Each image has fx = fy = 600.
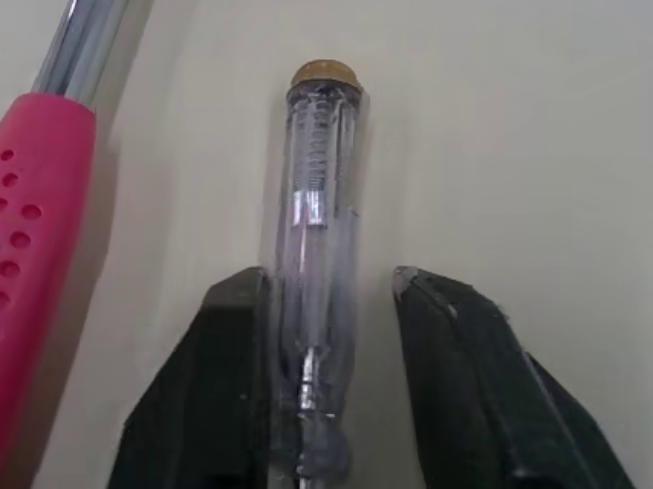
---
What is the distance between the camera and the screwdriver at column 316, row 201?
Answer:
About 9.7 centimetres from the camera.
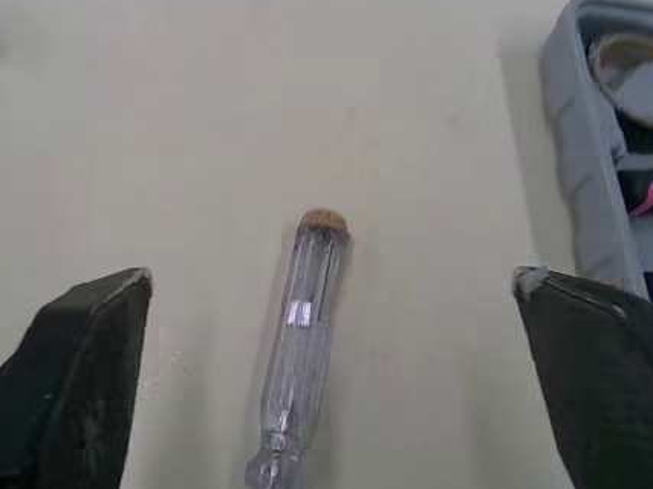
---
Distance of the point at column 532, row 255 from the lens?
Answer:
I'd say 16.9 centimetres.
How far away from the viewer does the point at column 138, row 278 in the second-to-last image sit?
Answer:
9.9 centimetres or so.
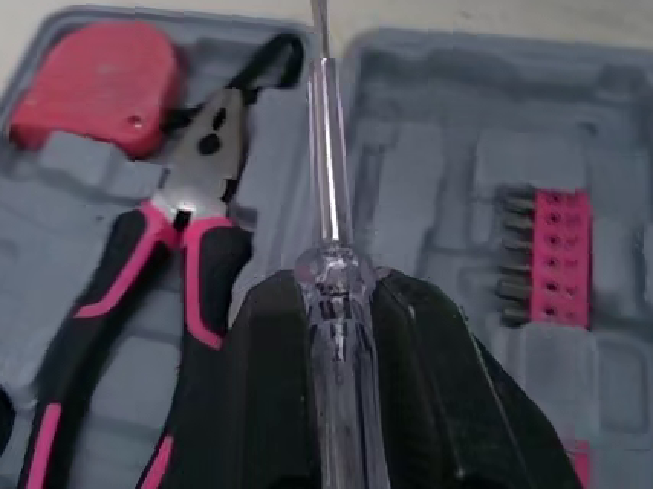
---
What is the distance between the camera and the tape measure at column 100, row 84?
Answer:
Somewhere near 22.0 centimetres.
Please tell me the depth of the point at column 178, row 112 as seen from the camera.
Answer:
22.2 centimetres from the camera.
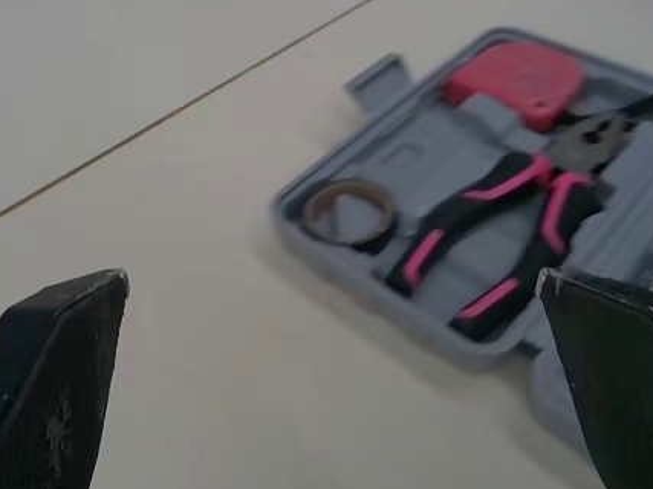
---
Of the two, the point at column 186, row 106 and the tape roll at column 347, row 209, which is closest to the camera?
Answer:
The tape roll at column 347, row 209 is nearer the lens.
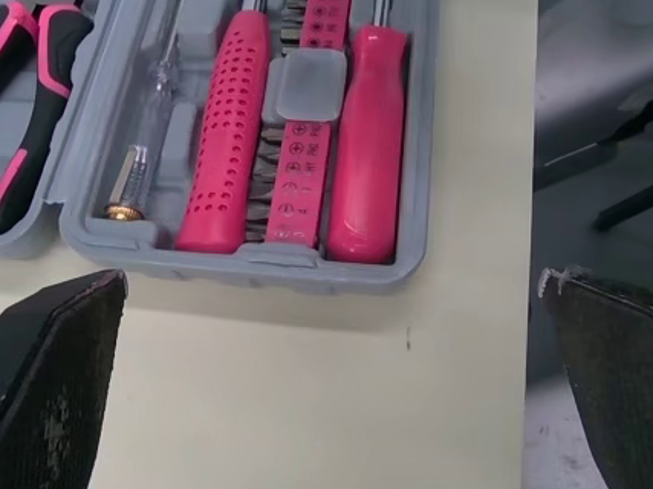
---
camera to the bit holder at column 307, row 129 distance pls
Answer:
Its depth is about 20.7 centimetres.
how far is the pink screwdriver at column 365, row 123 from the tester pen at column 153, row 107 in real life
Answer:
Roughly 7.9 centimetres in a straight line.
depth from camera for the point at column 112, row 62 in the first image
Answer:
Around 11.2 centimetres.
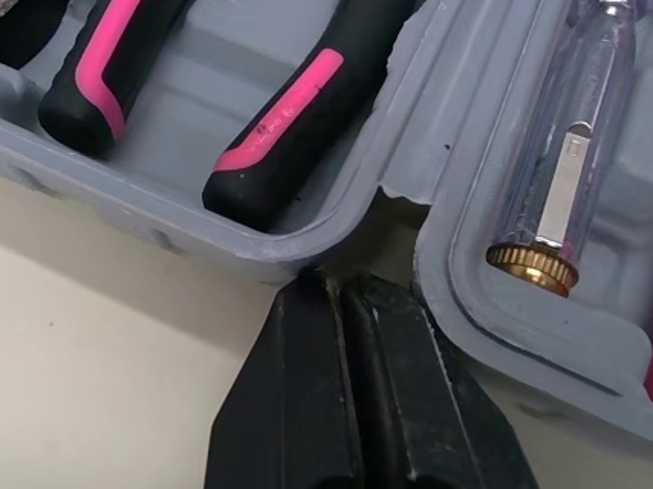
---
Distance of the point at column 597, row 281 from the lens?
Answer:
It's about 10.1 centimetres away.
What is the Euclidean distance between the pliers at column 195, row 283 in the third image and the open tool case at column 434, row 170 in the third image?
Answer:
About 8.5 centimetres.
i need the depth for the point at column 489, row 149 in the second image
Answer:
It's roughly 18.0 centimetres from the lens.
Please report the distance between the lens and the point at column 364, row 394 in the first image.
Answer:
About 9.5 centimetres from the camera.
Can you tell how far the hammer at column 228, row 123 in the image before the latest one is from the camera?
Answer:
Maybe 20.9 centimetres.
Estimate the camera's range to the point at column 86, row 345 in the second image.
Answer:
It's roughly 6.9 centimetres from the lens.
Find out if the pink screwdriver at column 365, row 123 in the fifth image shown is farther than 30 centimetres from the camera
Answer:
No.
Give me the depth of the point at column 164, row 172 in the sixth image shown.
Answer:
Roughly 10.2 centimetres.
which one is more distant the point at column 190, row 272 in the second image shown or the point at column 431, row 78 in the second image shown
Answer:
Looks like the point at column 431, row 78 in the second image shown.
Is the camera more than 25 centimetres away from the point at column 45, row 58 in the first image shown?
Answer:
No.
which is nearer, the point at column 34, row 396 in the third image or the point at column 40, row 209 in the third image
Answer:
the point at column 34, row 396 in the third image
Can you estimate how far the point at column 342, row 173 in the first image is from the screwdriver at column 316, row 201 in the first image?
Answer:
Estimated: 0.7 centimetres.
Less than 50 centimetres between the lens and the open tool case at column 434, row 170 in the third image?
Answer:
Yes.
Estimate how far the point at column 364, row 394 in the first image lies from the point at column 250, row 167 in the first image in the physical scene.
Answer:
It's about 4.4 centimetres.
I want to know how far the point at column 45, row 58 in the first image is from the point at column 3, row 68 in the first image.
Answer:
Just about 1.1 centimetres.
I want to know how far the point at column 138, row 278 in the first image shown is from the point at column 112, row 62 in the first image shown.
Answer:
That's roughly 4.4 centimetres.
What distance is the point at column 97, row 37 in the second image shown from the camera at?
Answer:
Approximately 16.9 centimetres.
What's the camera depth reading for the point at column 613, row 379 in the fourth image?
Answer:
Roughly 8.4 centimetres from the viewpoint.
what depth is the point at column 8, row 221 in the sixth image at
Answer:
Maybe 10.4 centimetres.
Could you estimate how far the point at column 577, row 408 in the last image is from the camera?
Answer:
Looks like 7.8 centimetres.
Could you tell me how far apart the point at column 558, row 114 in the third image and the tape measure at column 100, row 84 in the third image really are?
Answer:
Close to 17.0 centimetres.
